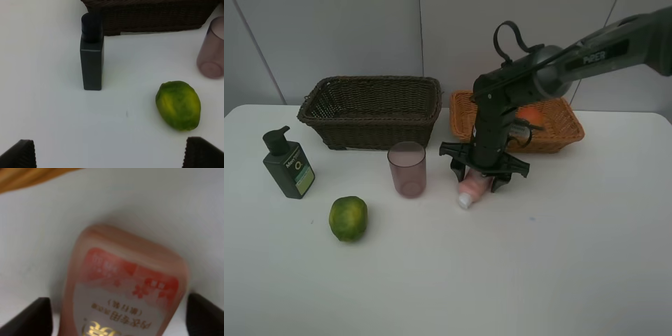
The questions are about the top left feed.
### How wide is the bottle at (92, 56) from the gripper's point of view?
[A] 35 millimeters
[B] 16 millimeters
A

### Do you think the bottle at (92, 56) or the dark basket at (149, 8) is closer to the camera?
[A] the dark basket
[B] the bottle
B

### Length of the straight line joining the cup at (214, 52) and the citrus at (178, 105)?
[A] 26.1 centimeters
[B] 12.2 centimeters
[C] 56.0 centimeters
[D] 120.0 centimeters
B

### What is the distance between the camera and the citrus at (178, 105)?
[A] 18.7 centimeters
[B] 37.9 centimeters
B

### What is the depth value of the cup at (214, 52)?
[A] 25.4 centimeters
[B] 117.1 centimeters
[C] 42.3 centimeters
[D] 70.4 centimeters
C

